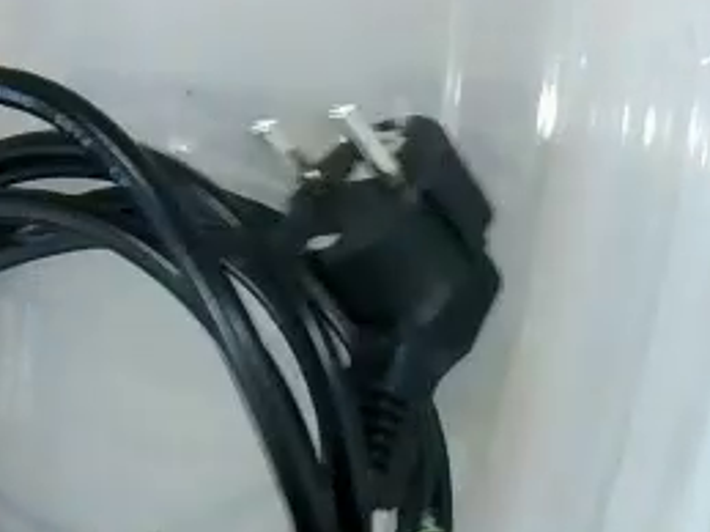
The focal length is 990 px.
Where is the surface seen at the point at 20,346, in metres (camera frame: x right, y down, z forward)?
(-0.082, 0.019, 0.235)

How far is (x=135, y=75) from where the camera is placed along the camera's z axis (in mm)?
221

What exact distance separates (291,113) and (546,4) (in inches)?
2.42

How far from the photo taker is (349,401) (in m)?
0.16

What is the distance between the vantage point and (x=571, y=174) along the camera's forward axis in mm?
220

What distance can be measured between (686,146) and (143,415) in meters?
0.14

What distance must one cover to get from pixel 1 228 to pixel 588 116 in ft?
0.42

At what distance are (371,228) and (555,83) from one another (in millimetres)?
70

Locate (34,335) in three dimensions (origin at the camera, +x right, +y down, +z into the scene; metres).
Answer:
(-0.078, 0.016, 0.234)

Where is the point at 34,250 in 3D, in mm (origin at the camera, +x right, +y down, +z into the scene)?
(-63, -4, 189)

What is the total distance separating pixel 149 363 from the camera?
0.23 metres

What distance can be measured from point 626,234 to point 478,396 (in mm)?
51

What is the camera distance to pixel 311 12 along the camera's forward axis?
0.703ft

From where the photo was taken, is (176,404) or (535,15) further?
(176,404)

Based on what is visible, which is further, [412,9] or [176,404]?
[176,404]

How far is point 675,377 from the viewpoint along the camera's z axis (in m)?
0.23

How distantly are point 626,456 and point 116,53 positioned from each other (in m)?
0.15

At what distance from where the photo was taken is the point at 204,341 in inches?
9.04

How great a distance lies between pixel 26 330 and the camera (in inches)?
9.21

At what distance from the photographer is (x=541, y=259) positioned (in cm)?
22.3
